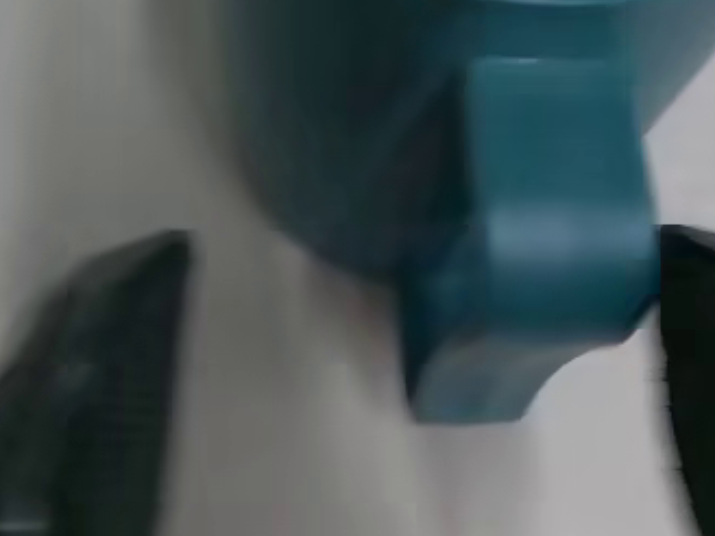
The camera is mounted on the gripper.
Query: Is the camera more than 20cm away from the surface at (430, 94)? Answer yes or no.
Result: no
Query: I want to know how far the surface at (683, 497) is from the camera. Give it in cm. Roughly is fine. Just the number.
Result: 9
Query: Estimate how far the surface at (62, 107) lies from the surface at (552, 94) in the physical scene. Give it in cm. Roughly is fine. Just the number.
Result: 10
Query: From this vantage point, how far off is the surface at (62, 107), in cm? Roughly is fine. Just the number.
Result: 15
